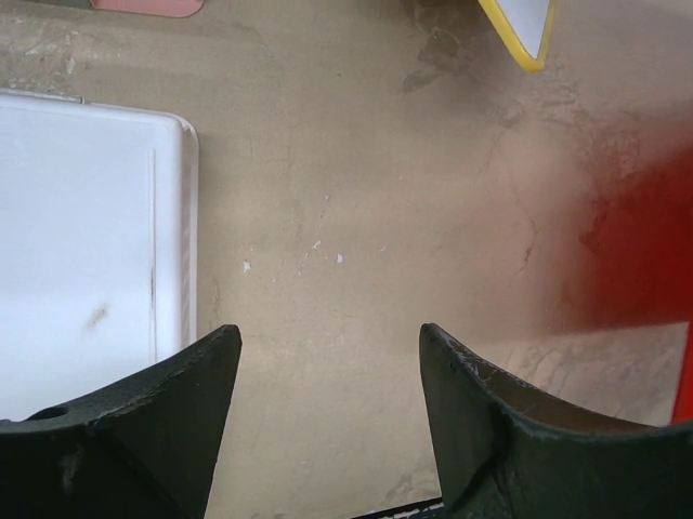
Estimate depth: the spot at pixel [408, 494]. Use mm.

386 mm

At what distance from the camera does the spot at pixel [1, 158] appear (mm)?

177 mm

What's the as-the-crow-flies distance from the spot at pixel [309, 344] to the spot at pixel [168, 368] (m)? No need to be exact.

0.24 m

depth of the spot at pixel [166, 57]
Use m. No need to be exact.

0.27 m

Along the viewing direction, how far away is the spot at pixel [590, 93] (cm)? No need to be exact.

40 cm

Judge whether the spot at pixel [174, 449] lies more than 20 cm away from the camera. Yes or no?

no

